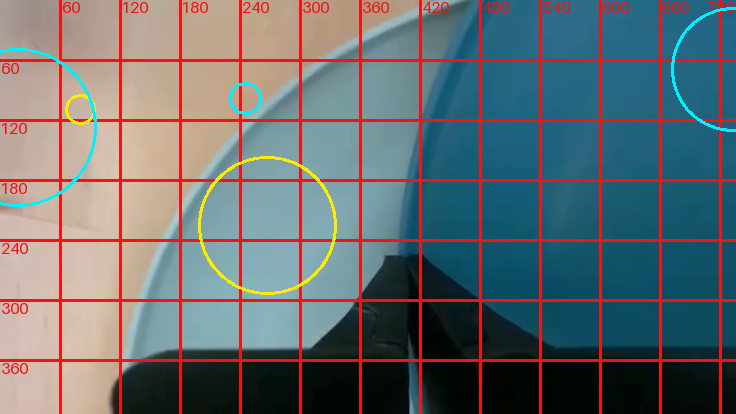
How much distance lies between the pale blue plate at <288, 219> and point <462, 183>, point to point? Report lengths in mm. approximately 55 millimetres
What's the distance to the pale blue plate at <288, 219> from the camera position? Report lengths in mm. approximately 119 millimetres
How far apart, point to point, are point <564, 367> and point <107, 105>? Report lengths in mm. approximately 133 millimetres
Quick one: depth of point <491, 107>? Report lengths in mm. approximately 106 millimetres
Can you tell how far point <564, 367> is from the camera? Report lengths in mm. approximately 35 millimetres
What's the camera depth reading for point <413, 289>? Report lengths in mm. approximately 86 millimetres
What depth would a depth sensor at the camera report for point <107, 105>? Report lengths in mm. approximately 112 millimetres
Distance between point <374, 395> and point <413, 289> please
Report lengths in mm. approximately 50 millimetres
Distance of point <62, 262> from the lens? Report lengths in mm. approximately 116 millimetres
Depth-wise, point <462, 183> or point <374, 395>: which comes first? point <374, 395>
